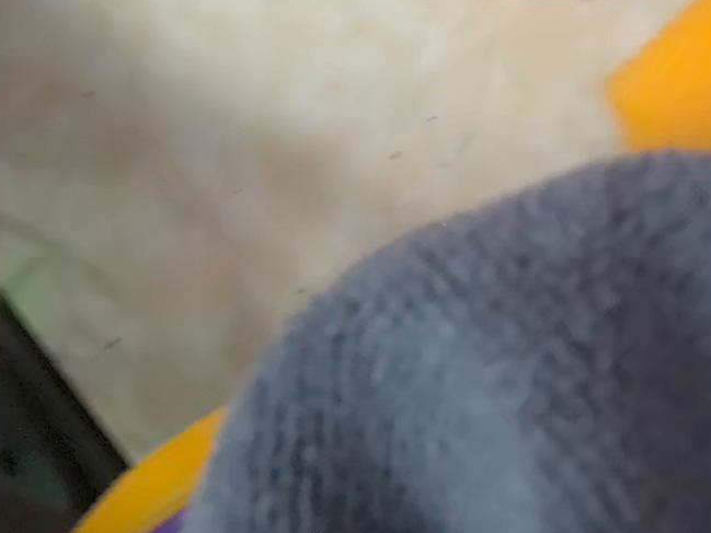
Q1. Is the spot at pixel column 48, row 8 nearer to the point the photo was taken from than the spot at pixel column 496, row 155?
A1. no

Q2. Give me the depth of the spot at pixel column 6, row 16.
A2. ~40.2 cm

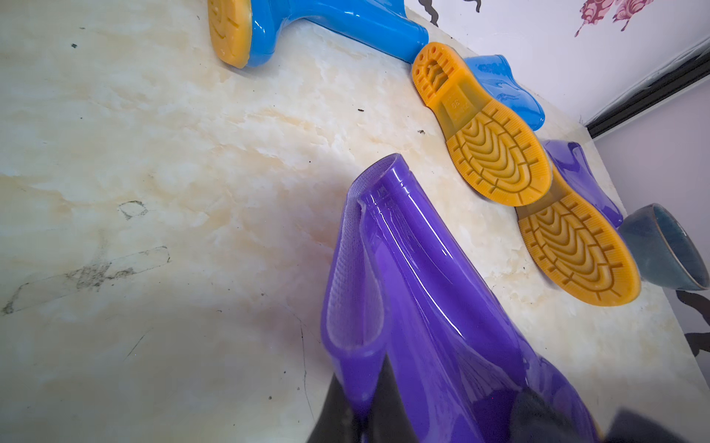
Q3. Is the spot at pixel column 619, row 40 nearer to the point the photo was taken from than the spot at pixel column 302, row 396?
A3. no

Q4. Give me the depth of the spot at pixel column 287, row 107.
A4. ~25.1 cm

